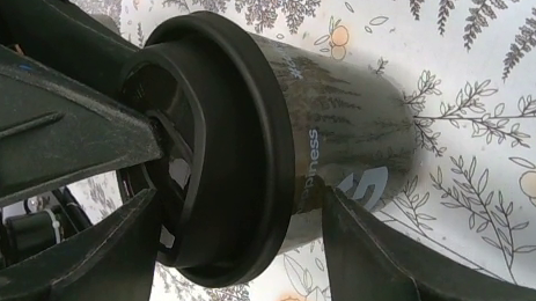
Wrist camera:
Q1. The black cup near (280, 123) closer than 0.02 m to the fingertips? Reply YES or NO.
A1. NO

